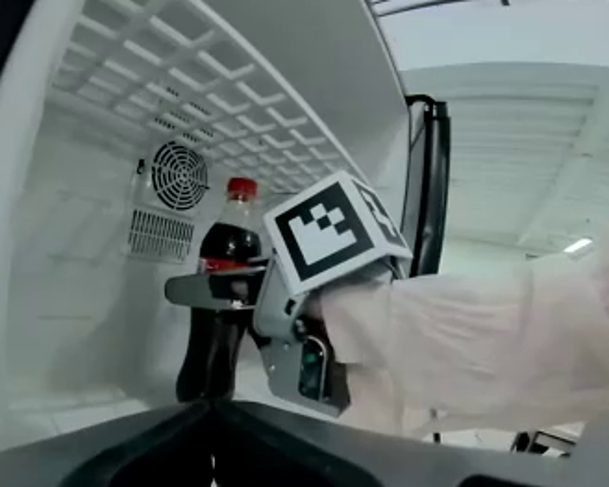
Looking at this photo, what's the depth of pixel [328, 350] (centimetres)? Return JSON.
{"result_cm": 19.7}
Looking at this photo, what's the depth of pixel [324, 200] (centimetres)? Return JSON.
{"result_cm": 18.8}
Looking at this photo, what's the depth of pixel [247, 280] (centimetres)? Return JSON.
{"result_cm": 20.5}
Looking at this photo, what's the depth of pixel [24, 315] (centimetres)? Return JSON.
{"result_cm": 15.6}
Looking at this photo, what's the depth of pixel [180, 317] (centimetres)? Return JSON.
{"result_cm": 32.1}
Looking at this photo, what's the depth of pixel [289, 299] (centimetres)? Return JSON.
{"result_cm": 18.1}
